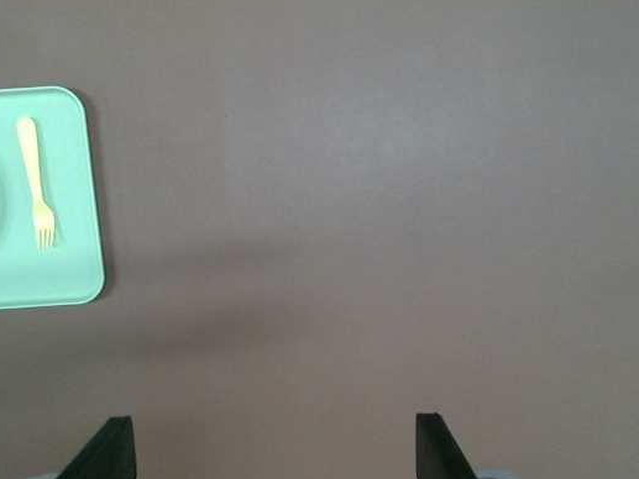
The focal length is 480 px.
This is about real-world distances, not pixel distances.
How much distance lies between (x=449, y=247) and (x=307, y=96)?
0.839ft

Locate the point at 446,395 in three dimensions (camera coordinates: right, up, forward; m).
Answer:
(0.167, -0.206, 0.628)

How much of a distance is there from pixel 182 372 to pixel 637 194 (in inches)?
24.40

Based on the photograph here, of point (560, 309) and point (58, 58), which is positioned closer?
point (58, 58)

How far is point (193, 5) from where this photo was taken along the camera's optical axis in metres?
0.560

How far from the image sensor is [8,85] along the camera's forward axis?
56.3cm

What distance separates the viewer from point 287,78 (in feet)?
1.883

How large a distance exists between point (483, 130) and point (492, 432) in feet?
1.299

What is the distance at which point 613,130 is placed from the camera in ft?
1.951

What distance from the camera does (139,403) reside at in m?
0.616

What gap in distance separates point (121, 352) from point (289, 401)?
22.7 centimetres

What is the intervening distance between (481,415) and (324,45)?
1.685ft

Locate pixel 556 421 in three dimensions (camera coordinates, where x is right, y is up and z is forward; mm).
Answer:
(317, -244, 638)

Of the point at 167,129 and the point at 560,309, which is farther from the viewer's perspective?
the point at 560,309

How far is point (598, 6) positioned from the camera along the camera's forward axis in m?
0.577

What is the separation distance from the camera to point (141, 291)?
598mm

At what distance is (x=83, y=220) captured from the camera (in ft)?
1.914

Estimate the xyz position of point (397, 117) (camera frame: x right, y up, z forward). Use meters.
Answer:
(0.094, 0.147, 0.584)

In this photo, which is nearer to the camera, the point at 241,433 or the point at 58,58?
the point at 58,58

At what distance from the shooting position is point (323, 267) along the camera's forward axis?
60.3 cm

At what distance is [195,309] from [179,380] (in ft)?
0.325
